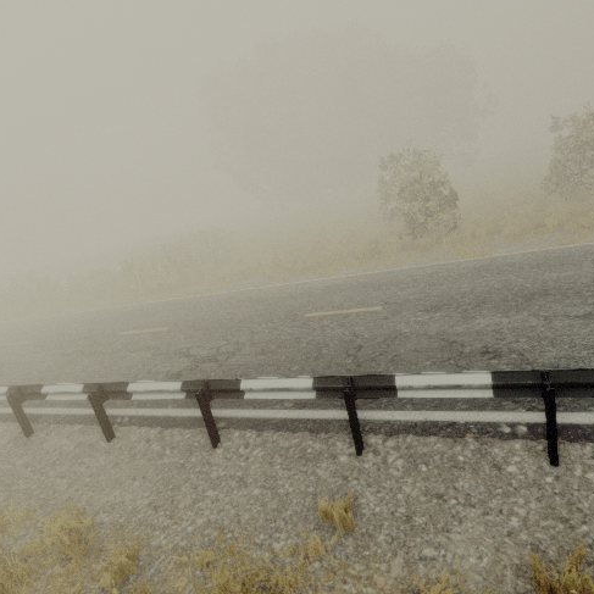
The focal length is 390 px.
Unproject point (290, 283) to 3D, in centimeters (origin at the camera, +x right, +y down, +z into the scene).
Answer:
(-21, -44, 1289)

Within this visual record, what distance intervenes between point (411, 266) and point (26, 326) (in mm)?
15375

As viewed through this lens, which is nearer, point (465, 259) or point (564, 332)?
point (564, 332)

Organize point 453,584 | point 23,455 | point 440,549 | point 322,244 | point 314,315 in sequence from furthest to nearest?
1. point 322,244
2. point 314,315
3. point 23,455
4. point 440,549
5. point 453,584

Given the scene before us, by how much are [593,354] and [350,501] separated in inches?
150

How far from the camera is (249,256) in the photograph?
19.7 m

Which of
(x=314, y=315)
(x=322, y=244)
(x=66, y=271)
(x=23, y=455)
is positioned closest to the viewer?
(x=23, y=455)

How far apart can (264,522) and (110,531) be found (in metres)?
1.83

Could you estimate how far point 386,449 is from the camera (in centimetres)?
458

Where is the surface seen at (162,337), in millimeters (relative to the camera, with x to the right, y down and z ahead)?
(-3458, 1038, 9966)

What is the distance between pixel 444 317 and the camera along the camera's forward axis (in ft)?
23.6

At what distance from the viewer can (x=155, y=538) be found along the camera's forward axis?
409 centimetres

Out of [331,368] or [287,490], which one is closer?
[287,490]

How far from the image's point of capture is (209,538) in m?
3.94

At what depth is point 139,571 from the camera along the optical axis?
3746 millimetres

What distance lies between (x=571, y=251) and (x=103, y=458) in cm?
1062

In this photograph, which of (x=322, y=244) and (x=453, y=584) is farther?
(x=322, y=244)

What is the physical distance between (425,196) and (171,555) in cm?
1347

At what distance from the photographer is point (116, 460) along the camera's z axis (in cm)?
563

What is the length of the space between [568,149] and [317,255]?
11742mm

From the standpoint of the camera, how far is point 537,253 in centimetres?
995

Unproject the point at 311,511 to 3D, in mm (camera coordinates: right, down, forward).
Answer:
(148, 2205, 3987)
